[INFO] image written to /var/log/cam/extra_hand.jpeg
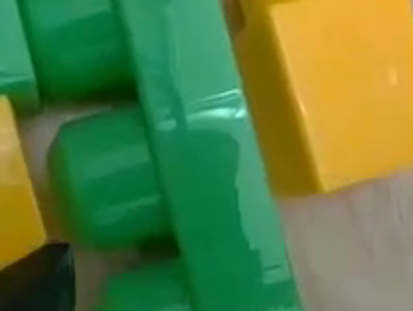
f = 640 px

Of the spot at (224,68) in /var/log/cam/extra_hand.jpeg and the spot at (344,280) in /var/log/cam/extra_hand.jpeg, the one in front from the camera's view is the spot at (224,68) in /var/log/cam/extra_hand.jpeg.
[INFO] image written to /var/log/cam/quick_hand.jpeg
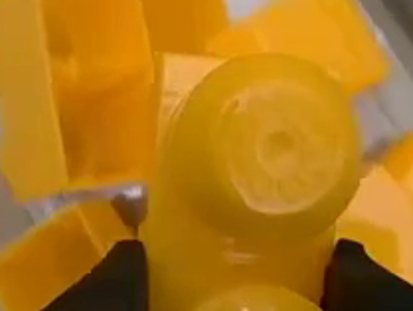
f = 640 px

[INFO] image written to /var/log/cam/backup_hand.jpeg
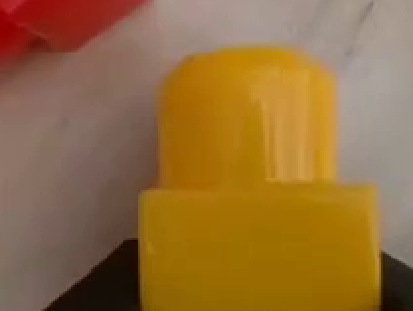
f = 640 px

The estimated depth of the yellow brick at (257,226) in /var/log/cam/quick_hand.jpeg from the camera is 8.7 cm.
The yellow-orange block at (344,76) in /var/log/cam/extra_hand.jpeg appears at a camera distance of 12.8 cm.
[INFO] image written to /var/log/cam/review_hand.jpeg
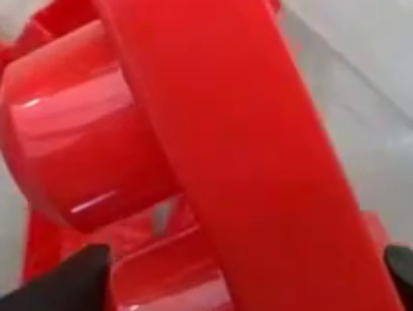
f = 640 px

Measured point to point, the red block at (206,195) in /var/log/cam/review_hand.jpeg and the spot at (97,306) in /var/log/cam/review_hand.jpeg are 2.3 cm apart.
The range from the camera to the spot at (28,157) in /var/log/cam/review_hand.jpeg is 8.4 cm.
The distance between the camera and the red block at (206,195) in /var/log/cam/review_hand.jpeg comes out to 7.9 cm.
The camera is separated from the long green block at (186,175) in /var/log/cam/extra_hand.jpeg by 11.6 cm.
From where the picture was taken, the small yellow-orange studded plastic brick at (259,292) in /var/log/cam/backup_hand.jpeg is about 8.2 cm away.
